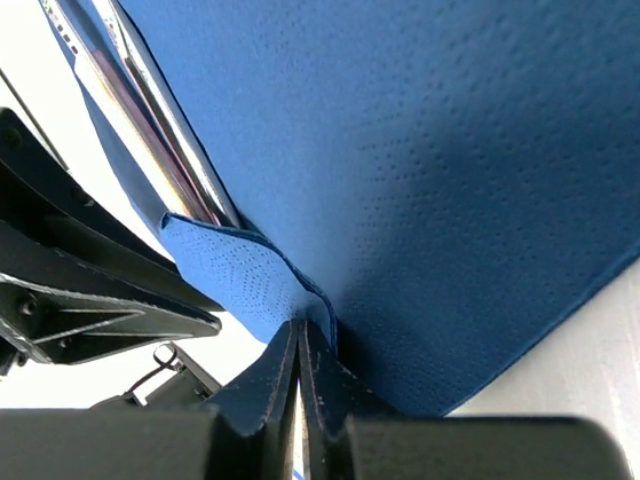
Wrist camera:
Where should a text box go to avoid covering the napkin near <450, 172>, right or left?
left
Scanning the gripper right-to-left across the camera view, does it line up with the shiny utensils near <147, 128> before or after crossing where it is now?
after
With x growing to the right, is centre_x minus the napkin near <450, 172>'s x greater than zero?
no
